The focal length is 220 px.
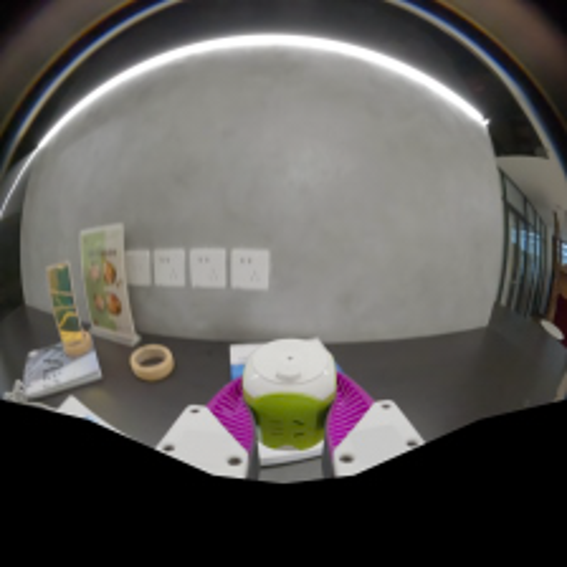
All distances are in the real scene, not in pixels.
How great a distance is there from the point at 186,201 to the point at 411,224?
56.6 centimetres

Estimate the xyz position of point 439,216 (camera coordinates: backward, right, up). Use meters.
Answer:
(-0.496, 0.445, 0.190)

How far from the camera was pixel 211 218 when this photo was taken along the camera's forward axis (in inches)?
18.55

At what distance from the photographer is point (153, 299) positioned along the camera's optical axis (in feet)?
1.657

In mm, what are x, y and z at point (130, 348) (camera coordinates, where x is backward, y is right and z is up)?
(-446, -392, -166)

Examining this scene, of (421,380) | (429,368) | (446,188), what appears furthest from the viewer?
(446,188)

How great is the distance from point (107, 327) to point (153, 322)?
0.157m

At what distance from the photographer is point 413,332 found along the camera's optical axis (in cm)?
57.1

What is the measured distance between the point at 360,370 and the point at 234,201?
46.6 cm

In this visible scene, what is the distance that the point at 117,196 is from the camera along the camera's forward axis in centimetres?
43.4

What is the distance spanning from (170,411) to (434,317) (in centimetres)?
71.9

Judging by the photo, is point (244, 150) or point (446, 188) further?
point (446, 188)

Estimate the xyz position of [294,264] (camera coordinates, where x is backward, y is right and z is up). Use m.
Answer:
(-0.506, 0.025, 0.042)

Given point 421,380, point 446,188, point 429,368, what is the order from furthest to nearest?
point 446,188 > point 429,368 > point 421,380

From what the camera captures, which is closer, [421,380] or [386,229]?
[421,380]

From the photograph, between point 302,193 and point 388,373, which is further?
point 302,193

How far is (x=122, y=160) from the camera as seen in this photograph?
0.411 metres

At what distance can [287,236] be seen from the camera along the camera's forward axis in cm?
49.1

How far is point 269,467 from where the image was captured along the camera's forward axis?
0.691ft

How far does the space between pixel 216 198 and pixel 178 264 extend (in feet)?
0.588

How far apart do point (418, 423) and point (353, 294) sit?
0.348 m

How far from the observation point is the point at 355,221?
19.35 inches

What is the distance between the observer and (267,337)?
0.545 m
